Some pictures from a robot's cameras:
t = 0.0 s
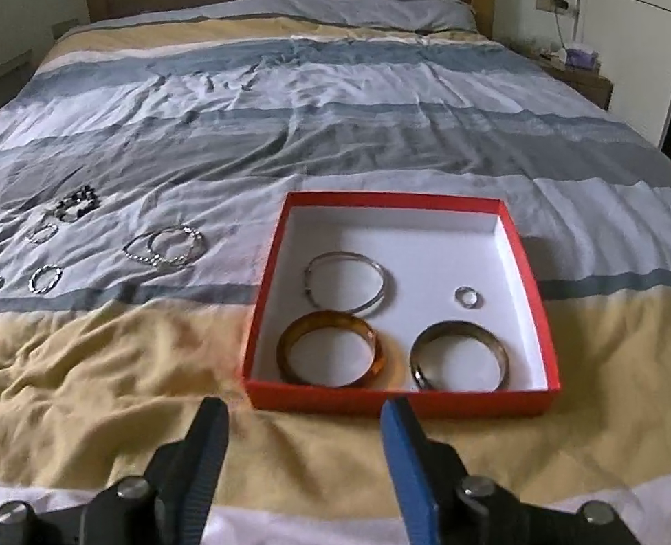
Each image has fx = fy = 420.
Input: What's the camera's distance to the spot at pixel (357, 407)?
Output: 250 millimetres
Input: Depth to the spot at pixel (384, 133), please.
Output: 575 millimetres
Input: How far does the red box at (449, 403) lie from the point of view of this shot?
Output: 242 millimetres
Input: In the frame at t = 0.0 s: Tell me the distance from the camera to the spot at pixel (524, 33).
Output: 1650 millimetres
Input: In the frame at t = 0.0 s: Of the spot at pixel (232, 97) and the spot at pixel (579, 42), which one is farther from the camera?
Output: The spot at pixel (579, 42)
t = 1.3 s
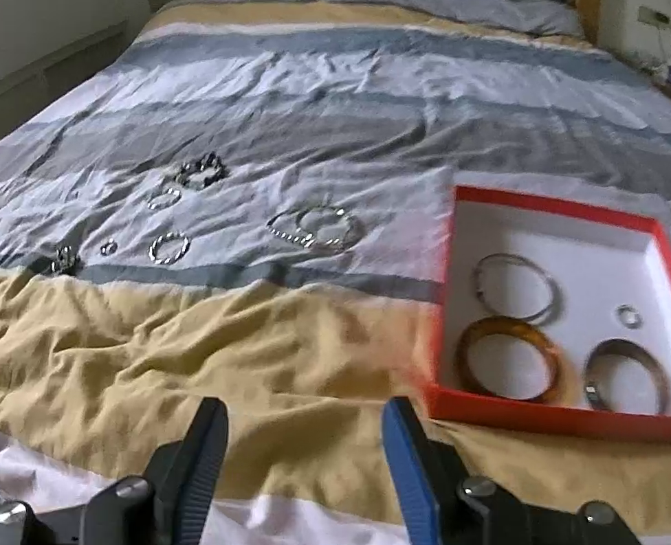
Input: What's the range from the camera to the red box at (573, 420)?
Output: 205 millimetres
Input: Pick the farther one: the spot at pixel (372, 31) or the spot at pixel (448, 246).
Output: The spot at pixel (372, 31)
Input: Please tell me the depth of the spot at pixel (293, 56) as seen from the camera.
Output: 906 millimetres
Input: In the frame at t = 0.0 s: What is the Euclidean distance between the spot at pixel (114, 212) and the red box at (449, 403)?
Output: 409 millimetres
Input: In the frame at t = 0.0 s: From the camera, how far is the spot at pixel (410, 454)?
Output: 87 millimetres
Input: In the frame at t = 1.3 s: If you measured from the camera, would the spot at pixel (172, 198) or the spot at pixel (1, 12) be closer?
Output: The spot at pixel (172, 198)
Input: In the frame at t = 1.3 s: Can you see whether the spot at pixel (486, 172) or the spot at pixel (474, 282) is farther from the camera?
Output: The spot at pixel (486, 172)
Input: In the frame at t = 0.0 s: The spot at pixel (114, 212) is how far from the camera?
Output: 439 millimetres
